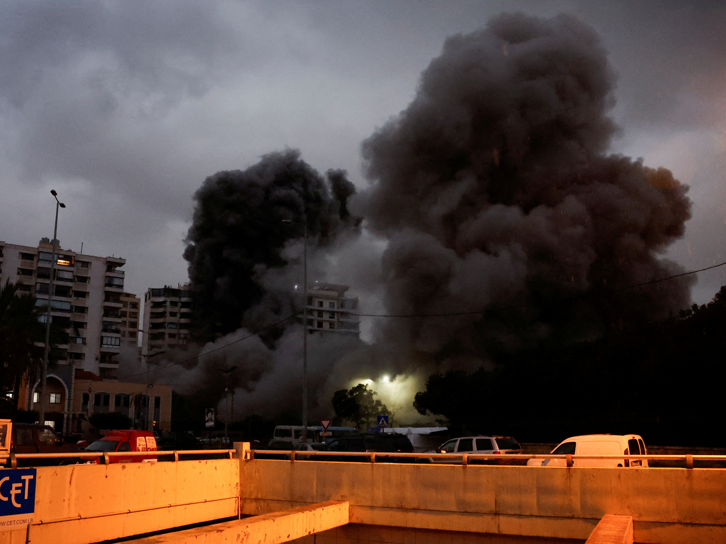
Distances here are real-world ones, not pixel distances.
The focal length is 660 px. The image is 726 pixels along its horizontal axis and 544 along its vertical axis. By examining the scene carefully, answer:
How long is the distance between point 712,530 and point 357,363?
202 ft

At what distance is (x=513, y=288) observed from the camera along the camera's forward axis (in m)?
57.6

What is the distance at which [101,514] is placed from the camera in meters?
8.80

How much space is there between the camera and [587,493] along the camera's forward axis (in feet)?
28.0

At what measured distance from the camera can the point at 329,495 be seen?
10495mm

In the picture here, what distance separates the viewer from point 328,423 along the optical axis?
27290 millimetres

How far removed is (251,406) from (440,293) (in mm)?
30105

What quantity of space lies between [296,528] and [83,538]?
276 centimetres

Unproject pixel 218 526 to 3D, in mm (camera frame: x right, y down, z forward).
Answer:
(-1840, 3251, 8464)

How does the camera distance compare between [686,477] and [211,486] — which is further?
[211,486]

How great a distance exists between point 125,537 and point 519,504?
543 centimetres

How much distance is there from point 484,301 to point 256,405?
3404 centimetres

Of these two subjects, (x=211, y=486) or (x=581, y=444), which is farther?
(x=581, y=444)

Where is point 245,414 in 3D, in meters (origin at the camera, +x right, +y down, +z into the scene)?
(-13.99, 16.93, 78.78)

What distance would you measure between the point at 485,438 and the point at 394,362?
47.1 meters

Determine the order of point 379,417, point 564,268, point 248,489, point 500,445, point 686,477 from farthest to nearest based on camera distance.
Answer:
point 564,268 > point 379,417 > point 500,445 > point 248,489 > point 686,477

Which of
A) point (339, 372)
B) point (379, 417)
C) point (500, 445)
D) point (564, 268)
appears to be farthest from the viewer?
point (339, 372)

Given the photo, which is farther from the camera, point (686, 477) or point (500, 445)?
point (500, 445)

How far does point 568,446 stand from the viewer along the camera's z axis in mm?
13964

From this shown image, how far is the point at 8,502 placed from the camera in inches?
305

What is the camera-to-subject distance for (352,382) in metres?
66.9

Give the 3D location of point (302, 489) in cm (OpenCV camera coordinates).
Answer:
(-99, 355, 1078)

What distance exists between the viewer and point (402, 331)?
65413 millimetres
